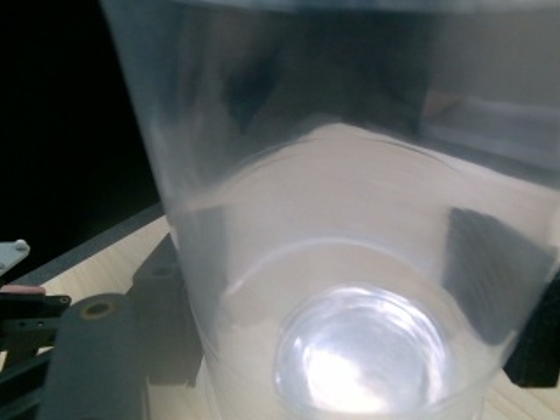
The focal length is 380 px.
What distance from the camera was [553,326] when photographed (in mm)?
73

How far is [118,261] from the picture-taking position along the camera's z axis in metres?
0.460

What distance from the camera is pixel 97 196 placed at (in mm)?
655

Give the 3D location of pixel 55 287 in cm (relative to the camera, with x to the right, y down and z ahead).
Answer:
(-25.1, 8.7, 43.9)

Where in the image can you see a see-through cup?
(370, 217)

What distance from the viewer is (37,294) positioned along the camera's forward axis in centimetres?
27.6

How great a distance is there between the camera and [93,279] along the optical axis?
442mm

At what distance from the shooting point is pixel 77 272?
1.496 feet

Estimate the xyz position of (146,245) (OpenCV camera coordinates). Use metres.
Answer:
(-0.163, 0.044, 0.475)

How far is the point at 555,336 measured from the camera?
7.3 centimetres

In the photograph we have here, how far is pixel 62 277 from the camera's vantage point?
45.3 centimetres
